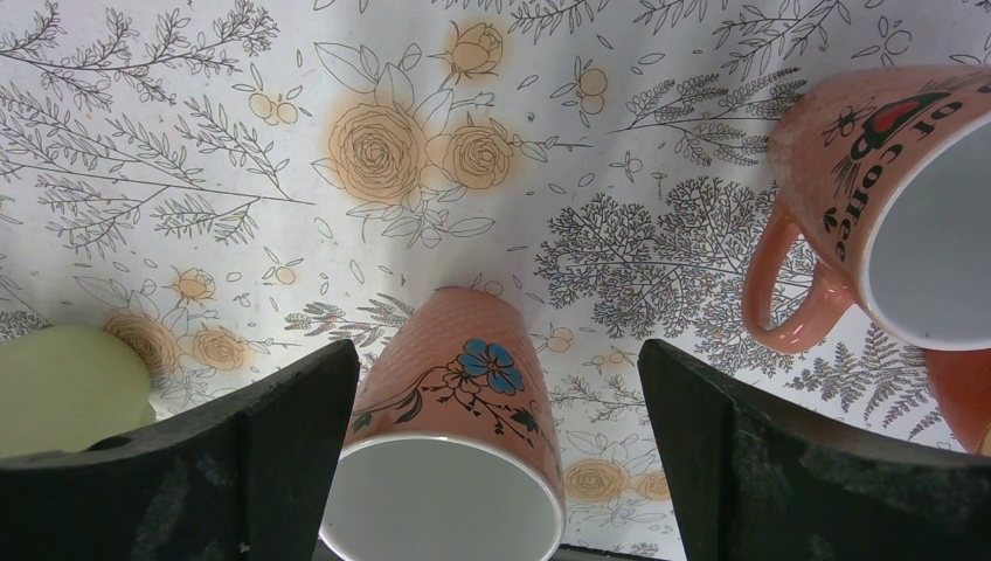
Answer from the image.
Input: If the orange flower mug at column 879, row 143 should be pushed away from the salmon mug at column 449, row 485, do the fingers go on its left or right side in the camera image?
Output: Left.
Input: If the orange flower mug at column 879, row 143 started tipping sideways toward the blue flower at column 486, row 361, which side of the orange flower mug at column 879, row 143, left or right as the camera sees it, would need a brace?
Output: Left.
